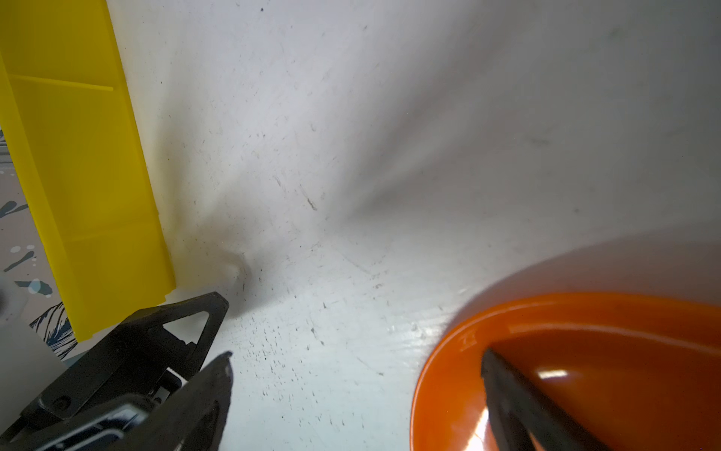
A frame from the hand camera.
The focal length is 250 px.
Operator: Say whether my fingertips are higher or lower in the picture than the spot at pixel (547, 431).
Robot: higher
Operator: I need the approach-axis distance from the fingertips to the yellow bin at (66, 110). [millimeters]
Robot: 213mm
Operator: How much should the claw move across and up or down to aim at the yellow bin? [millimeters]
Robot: left: 302mm, up: 69mm
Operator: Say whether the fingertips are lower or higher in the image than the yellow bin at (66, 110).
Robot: lower
